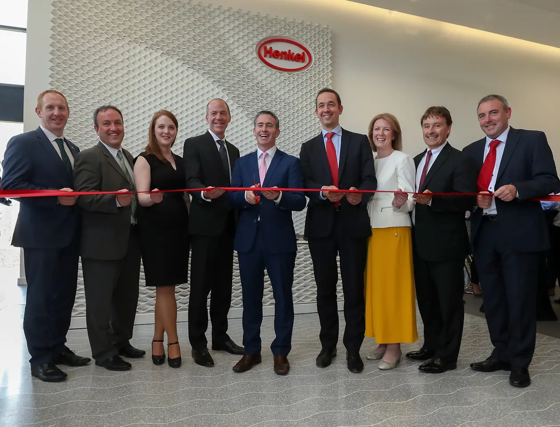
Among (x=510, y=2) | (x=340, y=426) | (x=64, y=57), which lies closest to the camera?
(x=340, y=426)

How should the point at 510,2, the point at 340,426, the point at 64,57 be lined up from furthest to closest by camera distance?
the point at 510,2
the point at 64,57
the point at 340,426

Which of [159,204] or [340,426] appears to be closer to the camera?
[340,426]

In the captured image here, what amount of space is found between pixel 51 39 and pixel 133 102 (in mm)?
1090

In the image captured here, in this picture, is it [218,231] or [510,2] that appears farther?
[510,2]

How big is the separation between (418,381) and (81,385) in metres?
2.36

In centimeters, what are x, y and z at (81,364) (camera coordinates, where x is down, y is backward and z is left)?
(119, -341, 157)

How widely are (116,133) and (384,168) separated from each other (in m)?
2.15

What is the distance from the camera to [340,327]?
15.6 feet

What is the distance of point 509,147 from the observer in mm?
3180

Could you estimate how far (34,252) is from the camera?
3119 mm

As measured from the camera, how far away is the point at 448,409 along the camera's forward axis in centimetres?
262

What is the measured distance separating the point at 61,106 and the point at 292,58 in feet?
11.8

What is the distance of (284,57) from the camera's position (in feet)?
19.8

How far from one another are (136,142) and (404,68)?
438 cm

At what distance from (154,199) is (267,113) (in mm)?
1071

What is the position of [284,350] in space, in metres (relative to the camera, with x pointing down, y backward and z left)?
(1.04, -3.28, -0.03)

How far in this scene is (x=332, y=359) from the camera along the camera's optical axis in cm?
348

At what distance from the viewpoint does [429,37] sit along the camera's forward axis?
23.5 feet

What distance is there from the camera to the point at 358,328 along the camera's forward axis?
3.32 m

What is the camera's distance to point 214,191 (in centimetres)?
317

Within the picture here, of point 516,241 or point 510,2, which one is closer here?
point 516,241

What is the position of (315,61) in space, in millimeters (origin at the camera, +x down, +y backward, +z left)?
(-2190, -6207, -512)
